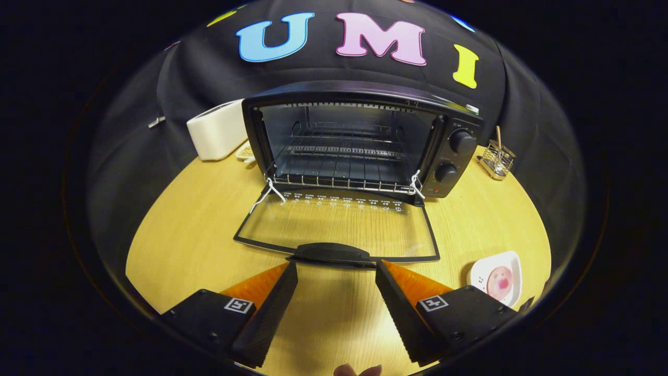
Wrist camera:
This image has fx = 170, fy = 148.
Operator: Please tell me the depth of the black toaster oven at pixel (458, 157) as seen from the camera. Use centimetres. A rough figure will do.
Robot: Maybe 20 centimetres.
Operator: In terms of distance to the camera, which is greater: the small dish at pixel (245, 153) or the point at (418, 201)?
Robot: My answer is the small dish at pixel (245, 153).
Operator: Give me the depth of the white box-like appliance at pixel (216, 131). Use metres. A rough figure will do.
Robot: 0.33 metres or so.
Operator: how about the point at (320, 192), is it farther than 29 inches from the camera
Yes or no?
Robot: No
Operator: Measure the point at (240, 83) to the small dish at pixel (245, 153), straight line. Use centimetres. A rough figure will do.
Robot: About 43 centimetres apart.
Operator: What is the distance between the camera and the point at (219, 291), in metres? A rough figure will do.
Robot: The depth is 0.16 metres.
